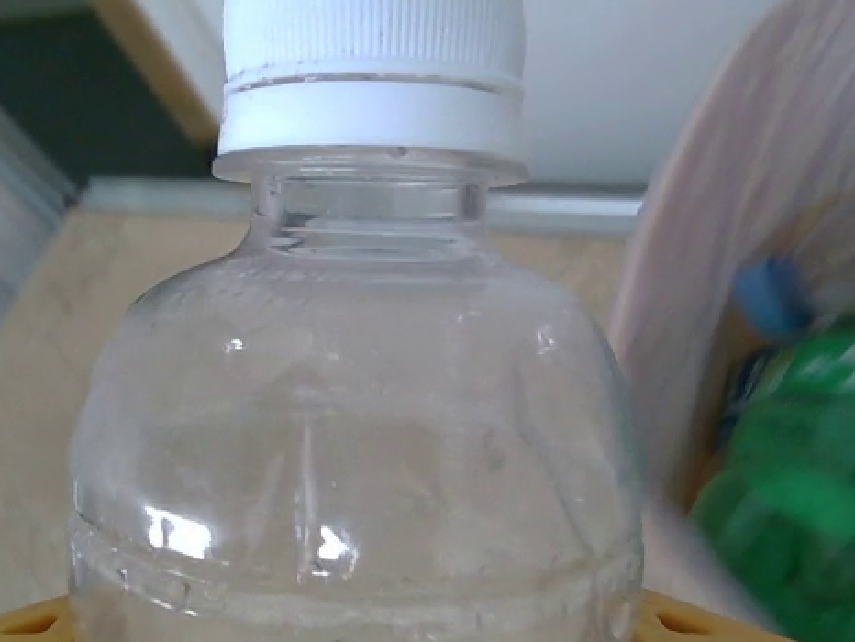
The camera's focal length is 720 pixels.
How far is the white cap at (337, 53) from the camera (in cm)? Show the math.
True span ≈ 3.1 cm
Opposite edges: (225, 51), (524, 57)
Span in pixels = √((524 - 225)² + (57 - 51)²) = 299 px
Depth = focal length · true span / span in pixels = 720 · 3.1 / 299 = 7.5 cm
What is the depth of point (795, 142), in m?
0.25
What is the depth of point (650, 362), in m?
0.20
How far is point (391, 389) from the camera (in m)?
0.07
